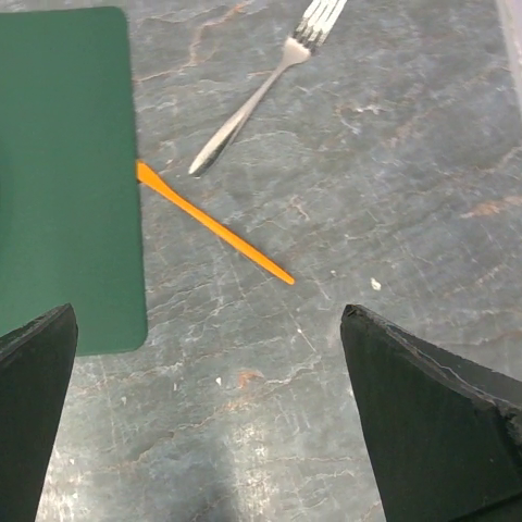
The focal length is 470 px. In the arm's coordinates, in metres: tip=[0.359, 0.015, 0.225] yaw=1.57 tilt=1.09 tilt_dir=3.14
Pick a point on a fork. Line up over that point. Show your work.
Fork: pixel (302, 42)
Spot straight below the gripper: (208, 340)
Gap right in the image ≈ 0.080 m
Gap up in the image ≈ 0.254 m
Image right, in the arm's axes = (cos(yaw), sin(yaw)) = (cos(1.57), sin(1.57)) = (0.001, 1.000)
Image up, in the arm's axes = (-sin(yaw), cos(yaw)) = (-1.000, 0.001)
Move = gap right * image right + gap up * image up = 0.080 * (0.001, 1.000) + 0.254 * (-1.000, 0.001) = (-0.254, 0.080) m
Goal = tip + move = (0.359, 0.015) + (-0.254, 0.080) = (0.105, 0.095) m
Length of the move = sqrt((-0.254)^2 + 0.080^2) = 0.266 m
Already lined up (within 0.02 m)? 0.266 >= 0.02, so no
